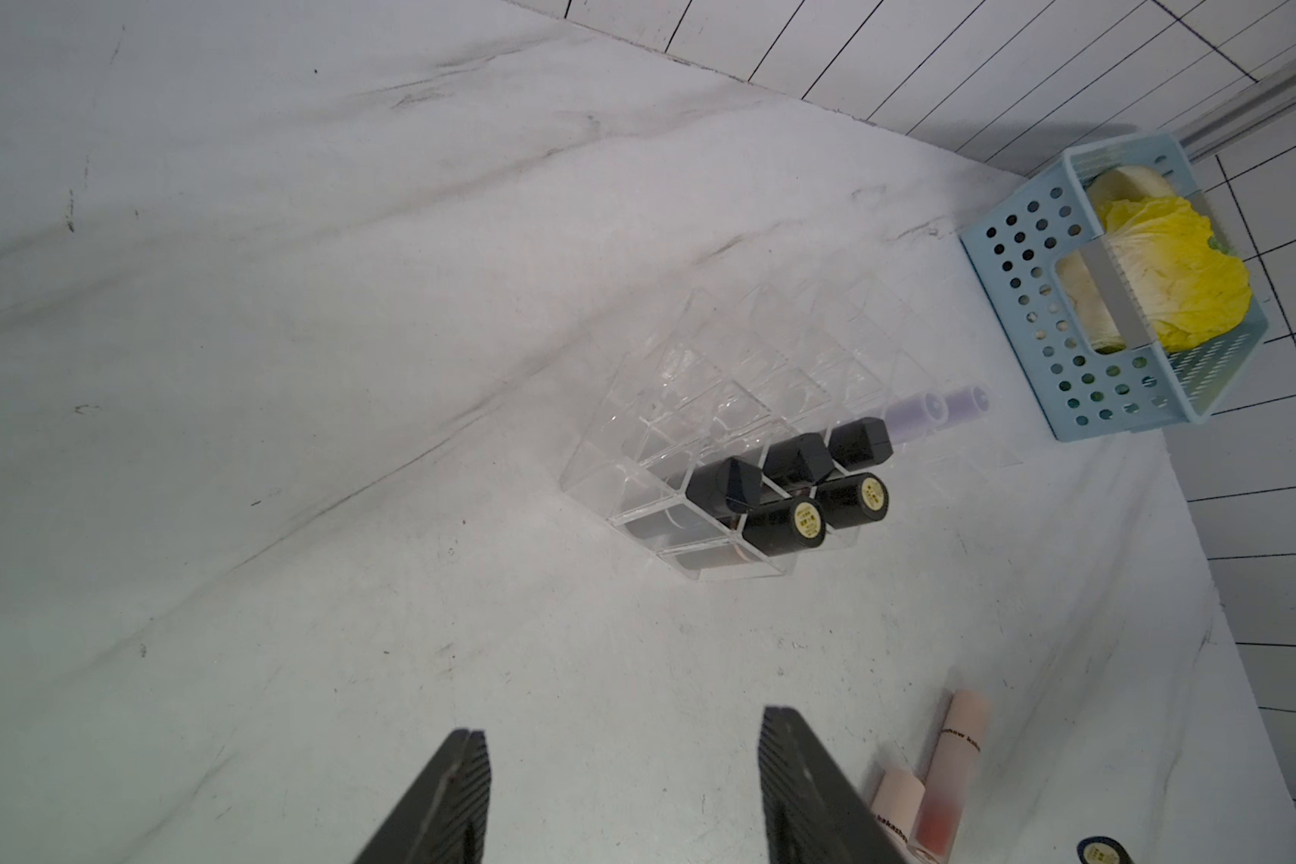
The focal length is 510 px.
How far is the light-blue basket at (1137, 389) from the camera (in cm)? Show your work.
Real size ≈ 19.4 cm
Edges: (1058, 161), (1183, 421)
Size in the image = √((1183 - 1058)² + (421 - 161)²) = 288 px
Distance = focal length × real size / size in the image = 510 × 19.4 / 288 = 34.4 cm
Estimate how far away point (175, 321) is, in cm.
18.5
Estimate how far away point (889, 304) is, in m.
0.373
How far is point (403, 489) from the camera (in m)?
0.205
